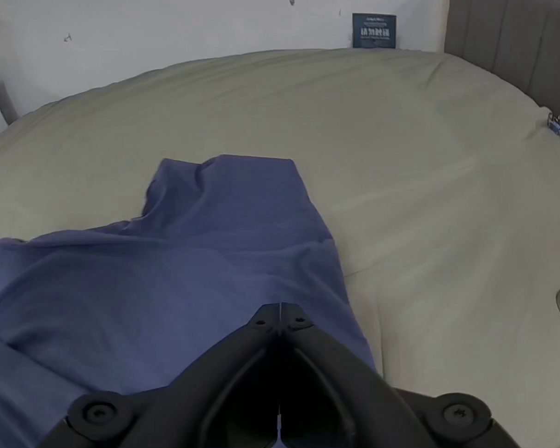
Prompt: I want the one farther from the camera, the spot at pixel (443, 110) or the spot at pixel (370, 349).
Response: the spot at pixel (443, 110)

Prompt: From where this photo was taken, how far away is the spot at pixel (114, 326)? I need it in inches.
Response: 8.4 inches

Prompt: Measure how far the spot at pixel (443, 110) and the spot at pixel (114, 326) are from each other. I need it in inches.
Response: 22.8 inches

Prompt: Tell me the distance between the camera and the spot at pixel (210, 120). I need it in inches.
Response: 17.2 inches

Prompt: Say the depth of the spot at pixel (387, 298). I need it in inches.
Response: 8.5 inches

